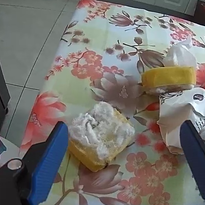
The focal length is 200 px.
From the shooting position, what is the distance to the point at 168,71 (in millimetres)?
231

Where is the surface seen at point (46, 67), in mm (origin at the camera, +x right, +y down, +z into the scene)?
(-316, -189, 1084)

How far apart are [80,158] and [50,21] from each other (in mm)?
1344

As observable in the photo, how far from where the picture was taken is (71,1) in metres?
1.54

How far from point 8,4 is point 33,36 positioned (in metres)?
0.54

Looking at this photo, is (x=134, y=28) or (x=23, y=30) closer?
(x=134, y=28)

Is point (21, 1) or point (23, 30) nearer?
point (23, 30)

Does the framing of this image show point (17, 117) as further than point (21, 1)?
No

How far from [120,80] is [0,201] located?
9.46 inches

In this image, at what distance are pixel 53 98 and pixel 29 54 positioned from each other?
0.99m

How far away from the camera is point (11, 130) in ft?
2.75

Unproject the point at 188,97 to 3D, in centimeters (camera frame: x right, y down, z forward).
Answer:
(9.9, -0.4, 21.7)

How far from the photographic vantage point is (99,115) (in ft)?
0.69

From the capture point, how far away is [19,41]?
1.18 meters

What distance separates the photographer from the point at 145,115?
0.832 feet

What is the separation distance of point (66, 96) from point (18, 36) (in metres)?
1.16

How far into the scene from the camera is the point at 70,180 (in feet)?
0.64

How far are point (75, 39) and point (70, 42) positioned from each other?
0.01m

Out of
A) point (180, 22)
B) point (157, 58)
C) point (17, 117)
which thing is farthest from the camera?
point (17, 117)

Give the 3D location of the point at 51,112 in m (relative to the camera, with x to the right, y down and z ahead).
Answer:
(-0.061, 0.013, 0.236)

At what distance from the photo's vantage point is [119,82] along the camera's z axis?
11.00 inches

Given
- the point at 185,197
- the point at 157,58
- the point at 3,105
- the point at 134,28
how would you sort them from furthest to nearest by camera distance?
the point at 3,105 > the point at 134,28 > the point at 157,58 > the point at 185,197

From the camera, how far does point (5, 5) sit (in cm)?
139.7
